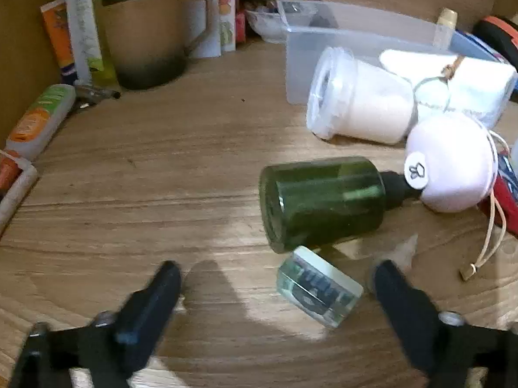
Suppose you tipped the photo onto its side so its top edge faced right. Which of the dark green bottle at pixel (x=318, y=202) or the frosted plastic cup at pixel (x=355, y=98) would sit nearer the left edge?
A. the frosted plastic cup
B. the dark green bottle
B. the dark green bottle
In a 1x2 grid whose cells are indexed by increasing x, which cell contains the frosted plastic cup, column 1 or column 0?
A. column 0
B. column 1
B. column 1
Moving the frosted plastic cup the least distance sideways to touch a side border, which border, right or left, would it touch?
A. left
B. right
B. right
